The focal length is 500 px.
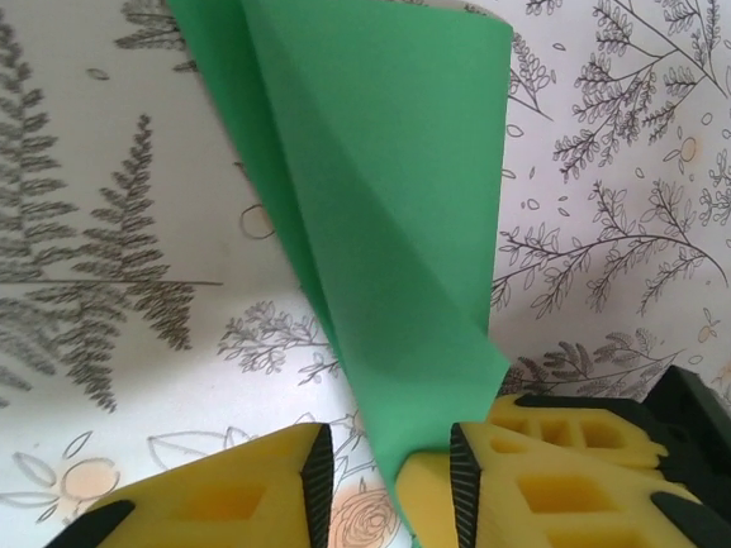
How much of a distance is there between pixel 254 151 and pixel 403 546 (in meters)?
0.133

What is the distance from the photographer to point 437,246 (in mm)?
130

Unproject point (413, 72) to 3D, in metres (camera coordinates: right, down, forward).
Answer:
(0.011, -0.047, 0.113)

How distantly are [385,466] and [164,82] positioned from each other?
10.5cm

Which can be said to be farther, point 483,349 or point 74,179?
point 483,349

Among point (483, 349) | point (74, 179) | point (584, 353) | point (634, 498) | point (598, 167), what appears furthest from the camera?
point (584, 353)

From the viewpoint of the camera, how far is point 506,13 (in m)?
0.125

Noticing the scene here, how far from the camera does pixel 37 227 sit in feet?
0.303

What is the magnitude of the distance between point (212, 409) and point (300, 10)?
0.091 m

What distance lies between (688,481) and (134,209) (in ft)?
0.451

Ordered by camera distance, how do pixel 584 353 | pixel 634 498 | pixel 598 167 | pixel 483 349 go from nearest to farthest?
pixel 634 498 → pixel 483 349 → pixel 598 167 → pixel 584 353

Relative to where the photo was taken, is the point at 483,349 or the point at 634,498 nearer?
the point at 634,498

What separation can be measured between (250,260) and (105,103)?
0.042 metres

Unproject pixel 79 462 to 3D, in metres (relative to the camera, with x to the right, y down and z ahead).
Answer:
(-0.061, 0.040, 0.107)

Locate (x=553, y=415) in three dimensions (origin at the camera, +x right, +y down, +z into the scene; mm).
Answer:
(52, 40, 137)

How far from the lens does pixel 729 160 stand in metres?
0.189

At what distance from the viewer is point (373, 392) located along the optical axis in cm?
12.6

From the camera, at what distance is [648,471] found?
118 millimetres

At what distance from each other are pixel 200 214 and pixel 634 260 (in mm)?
152

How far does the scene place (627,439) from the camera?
126 millimetres

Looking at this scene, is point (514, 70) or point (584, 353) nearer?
point (514, 70)

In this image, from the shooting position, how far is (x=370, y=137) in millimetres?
113

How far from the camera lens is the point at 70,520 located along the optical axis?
0.361 feet
